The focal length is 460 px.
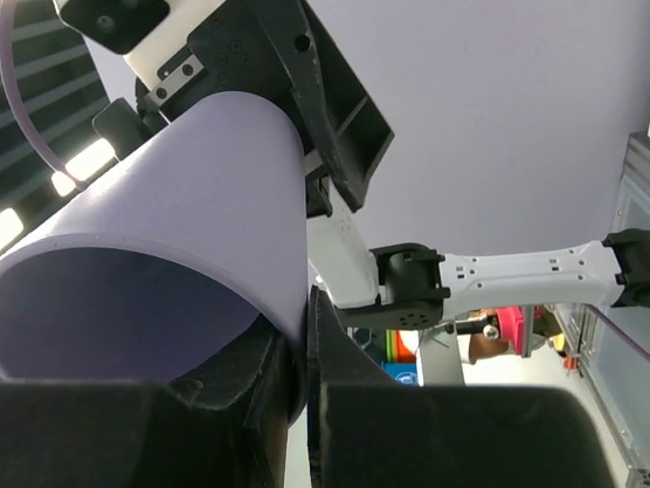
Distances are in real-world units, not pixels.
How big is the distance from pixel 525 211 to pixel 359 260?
1.593ft

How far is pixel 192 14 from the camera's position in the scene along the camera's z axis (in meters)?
0.241

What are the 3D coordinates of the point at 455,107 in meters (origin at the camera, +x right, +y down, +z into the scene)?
(0.212, -0.223, 0.745)

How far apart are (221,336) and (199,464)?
128 millimetres

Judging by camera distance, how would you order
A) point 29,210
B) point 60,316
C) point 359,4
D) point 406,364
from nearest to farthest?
point 60,316 → point 359,4 → point 29,210 → point 406,364

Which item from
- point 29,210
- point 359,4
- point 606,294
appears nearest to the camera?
point 606,294

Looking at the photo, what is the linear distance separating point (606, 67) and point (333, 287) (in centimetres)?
54.6

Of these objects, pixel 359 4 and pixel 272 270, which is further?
pixel 359 4

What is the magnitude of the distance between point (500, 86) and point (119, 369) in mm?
726

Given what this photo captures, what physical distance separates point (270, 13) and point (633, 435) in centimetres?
99.1

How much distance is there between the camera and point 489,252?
0.899m

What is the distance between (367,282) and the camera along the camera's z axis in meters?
0.521

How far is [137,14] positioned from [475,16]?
0.579m

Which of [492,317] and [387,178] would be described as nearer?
[387,178]

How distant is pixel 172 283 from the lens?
0.594ft

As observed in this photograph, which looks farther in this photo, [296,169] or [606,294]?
[606,294]

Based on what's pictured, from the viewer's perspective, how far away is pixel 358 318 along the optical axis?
56.0cm

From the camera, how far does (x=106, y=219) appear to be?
3.83 inches

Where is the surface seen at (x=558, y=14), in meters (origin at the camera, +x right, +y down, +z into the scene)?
(0.336, -0.330, 0.655)

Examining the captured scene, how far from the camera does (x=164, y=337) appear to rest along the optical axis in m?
0.166

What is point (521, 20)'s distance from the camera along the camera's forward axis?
2.178 feet

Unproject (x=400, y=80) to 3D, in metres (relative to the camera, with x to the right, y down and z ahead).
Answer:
(0.120, -0.261, 0.730)

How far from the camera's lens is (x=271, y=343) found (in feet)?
0.316
